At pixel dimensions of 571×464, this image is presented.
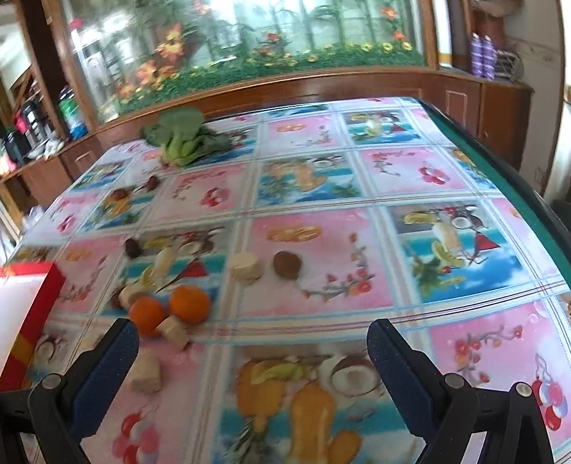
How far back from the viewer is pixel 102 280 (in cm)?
26.9

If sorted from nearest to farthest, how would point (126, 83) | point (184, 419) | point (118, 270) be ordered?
point (184, 419) → point (118, 270) → point (126, 83)

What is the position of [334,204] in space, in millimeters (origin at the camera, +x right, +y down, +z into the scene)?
(55, -31, 314)

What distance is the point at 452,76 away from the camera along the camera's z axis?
1027mm

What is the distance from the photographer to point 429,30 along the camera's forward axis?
0.981 meters

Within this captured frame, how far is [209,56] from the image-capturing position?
1133 millimetres

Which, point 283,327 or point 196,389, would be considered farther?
point 283,327

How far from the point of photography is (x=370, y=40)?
110.1 centimetres

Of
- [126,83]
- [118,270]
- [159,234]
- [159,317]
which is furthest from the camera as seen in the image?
[126,83]

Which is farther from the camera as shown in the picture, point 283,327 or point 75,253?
point 75,253

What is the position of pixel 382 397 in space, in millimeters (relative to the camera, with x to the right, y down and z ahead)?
(64, 103, 150)

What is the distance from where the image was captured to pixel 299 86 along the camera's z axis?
1.153 meters

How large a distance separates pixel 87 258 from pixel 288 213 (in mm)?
266

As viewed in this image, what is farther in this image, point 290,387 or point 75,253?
point 75,253

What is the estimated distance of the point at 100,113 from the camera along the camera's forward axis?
121.6cm

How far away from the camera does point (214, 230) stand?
0.307 meters

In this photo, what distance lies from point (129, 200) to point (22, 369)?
30.7cm

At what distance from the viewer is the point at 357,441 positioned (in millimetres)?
131

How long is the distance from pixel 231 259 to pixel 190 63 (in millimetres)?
1279

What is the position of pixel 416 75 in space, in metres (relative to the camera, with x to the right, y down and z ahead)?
(0.629, -0.725, 1.085)

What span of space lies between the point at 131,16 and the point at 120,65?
0.891 feet

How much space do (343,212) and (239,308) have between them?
15.0 cm

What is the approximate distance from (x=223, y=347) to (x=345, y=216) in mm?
177
